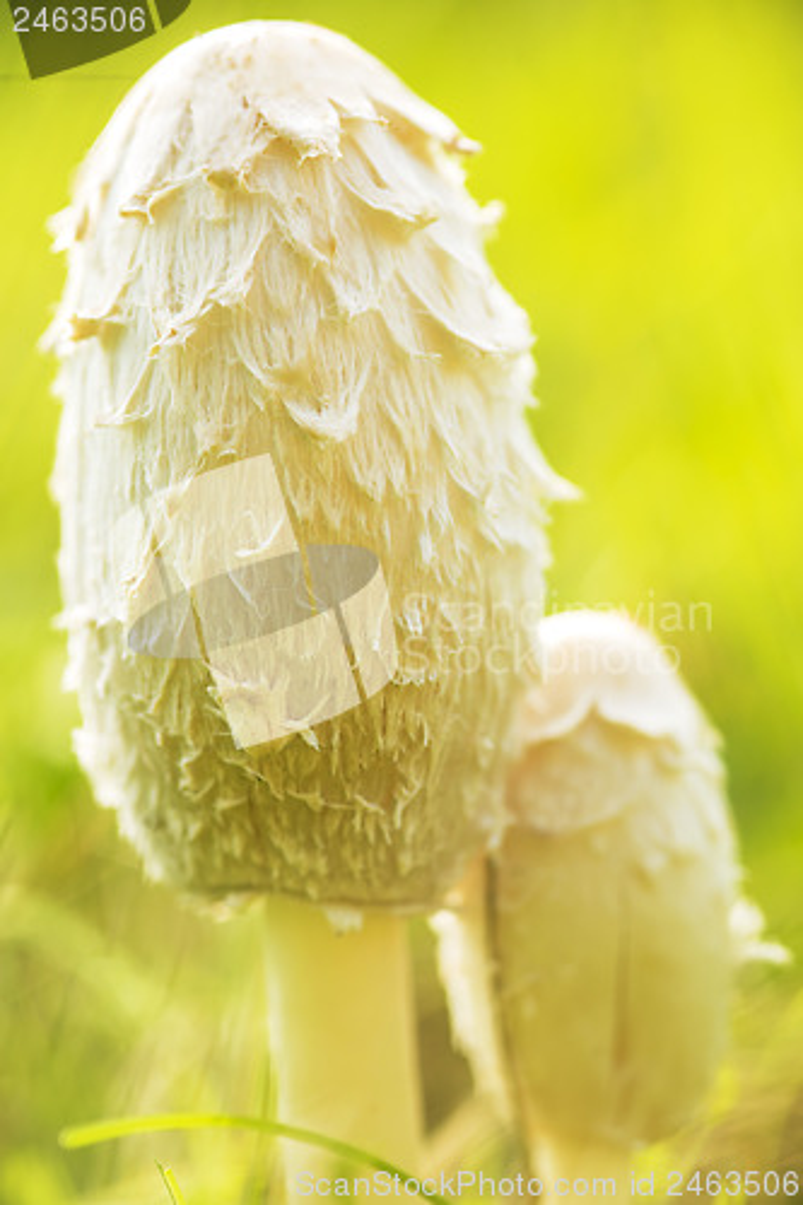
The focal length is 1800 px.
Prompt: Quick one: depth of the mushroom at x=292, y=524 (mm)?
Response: 174

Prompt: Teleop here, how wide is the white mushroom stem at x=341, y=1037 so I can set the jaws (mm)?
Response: 17

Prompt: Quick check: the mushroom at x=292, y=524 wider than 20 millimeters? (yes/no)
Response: Yes.

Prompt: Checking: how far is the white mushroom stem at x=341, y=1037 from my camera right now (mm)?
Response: 209

